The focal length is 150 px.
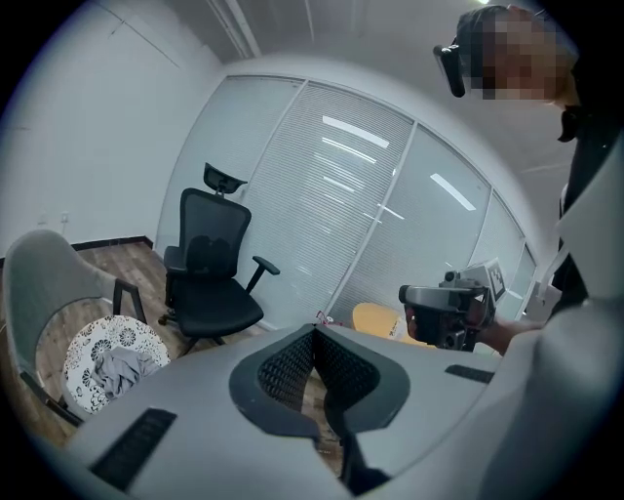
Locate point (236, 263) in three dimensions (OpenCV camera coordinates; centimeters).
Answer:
(-59.7, 8.0, 108.4)

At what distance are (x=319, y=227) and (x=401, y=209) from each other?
0.682 metres

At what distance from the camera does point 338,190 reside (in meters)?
1.100

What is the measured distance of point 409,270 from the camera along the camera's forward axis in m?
1.119

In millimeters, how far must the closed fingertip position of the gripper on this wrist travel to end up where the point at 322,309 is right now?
1236

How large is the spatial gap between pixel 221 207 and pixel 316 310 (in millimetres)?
1132

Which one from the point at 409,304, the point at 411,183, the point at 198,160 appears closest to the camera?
the point at 409,304

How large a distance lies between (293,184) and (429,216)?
1.165m

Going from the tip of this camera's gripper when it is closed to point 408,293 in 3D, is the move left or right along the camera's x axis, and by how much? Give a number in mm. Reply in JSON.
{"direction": "right", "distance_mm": 116}

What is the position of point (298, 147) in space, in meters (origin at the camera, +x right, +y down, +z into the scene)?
(-0.114, -0.878, 1.079)

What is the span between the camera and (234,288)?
0.981m

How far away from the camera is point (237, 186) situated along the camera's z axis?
1.068 metres

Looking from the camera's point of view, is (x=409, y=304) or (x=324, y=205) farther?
(x=324, y=205)

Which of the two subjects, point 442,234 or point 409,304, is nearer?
point 409,304

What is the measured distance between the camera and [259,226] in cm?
121.6

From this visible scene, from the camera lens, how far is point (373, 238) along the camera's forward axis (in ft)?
3.670

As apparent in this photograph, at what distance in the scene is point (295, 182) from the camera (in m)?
1.126

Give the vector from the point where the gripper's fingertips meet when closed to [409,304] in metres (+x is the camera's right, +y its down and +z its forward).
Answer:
(0.119, 0.014, 0.059)

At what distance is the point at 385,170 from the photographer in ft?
3.375

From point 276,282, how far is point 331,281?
48.8 cm

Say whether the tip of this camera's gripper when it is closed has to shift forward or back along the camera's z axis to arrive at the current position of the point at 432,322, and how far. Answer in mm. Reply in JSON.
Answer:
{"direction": "forward", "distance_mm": 63}

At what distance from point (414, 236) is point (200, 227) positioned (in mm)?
1600

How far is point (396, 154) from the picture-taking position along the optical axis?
995 mm

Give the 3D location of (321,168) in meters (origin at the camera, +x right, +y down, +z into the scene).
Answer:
(0.070, -0.678, 1.087)

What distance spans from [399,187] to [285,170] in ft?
3.097

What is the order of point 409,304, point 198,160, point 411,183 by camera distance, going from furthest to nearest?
point 198,160
point 411,183
point 409,304

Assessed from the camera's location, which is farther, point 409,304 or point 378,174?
point 378,174
